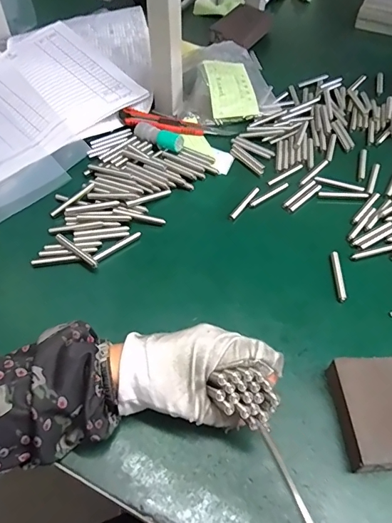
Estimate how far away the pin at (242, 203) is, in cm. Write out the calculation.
Endpoints: (259, 188), (230, 219)
Physical size ≈ 4.8 cm
Size in pixels = √((259 − 230)² + (219 − 188)²) = 42 px
Focal length ≈ 420 px
Distance = focal length × physical size ÷ size in pixels = 420 × 4.8 ÷ 42 = 48.0 cm
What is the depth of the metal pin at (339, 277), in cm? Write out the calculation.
Endpoints: (333, 251), (343, 302)
Physical size ≈ 5.2 cm
Size in pixels = √((343 − 333)² + (302 − 251)²) = 52 px
Distance = focal length × physical size ÷ size in pixels = 420 × 5.2 ÷ 52 = 42.0 cm
